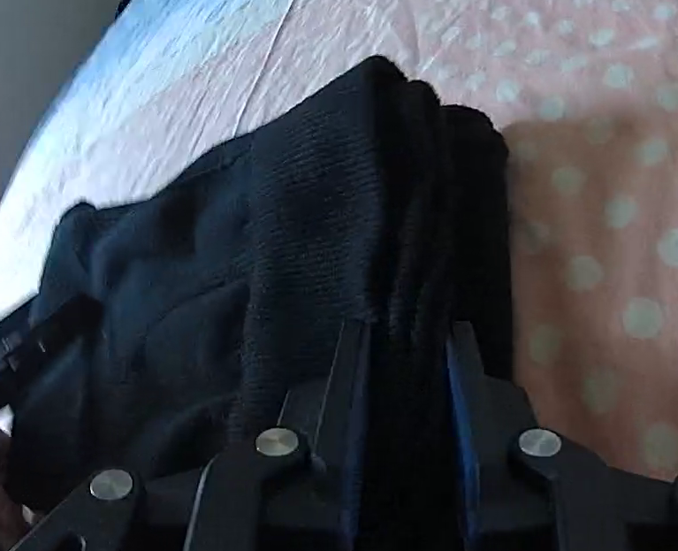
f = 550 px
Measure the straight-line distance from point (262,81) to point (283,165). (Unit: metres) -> 0.206 metres
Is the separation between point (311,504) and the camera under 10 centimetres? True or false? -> true
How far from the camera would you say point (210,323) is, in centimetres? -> 18.3 centimetres
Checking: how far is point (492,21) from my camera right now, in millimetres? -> 207 millimetres
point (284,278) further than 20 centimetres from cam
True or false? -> false
